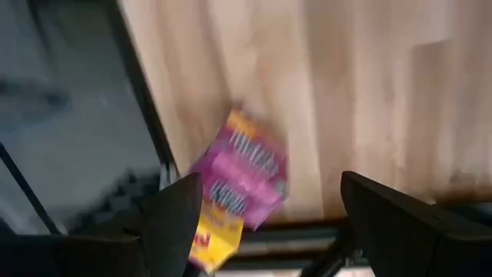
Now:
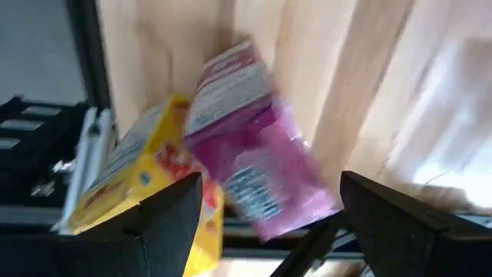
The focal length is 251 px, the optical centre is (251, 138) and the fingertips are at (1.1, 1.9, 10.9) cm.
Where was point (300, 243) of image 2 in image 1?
[323, 255]
